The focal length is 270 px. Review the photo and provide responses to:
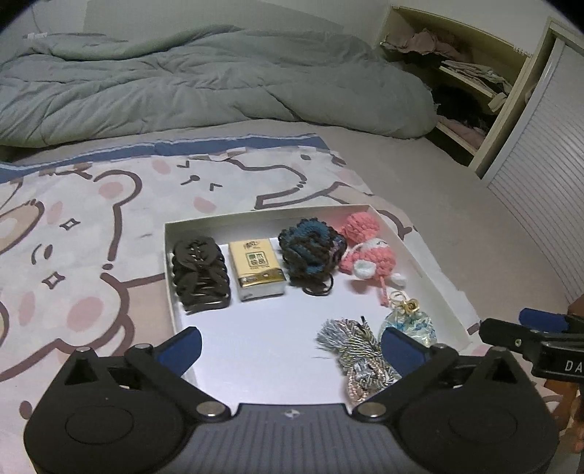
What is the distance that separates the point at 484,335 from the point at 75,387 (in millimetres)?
229

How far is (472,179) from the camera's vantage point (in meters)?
0.846

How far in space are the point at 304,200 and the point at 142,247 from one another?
0.915 ft

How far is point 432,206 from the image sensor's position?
2.053ft

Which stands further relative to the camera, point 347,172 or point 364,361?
point 347,172

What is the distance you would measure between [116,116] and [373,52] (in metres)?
1.160

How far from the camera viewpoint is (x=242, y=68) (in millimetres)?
628

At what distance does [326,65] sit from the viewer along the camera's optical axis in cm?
86.0

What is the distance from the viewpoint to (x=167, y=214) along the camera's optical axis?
0.375 m

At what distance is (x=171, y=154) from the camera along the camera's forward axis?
18.79 inches

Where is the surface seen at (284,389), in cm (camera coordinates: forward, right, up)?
(25.3, -0.7, -12.3)

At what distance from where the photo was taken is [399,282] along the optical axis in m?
0.380

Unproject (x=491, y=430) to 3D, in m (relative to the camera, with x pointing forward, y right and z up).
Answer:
(0.042, 0.047, -0.038)

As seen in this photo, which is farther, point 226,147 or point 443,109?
point 443,109

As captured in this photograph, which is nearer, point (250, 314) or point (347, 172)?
point (250, 314)

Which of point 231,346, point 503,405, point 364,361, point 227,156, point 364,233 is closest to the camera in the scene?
point 503,405

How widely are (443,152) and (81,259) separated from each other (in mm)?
1230

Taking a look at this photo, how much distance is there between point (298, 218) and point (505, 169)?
39.09 inches

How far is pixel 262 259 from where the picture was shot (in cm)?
32.7

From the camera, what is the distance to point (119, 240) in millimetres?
319

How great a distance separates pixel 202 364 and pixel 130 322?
0.310 feet

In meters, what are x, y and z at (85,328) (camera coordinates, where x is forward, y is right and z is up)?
(0.230, -0.226, -0.069)

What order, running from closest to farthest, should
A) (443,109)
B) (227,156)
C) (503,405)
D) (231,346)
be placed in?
(503,405)
(231,346)
(227,156)
(443,109)
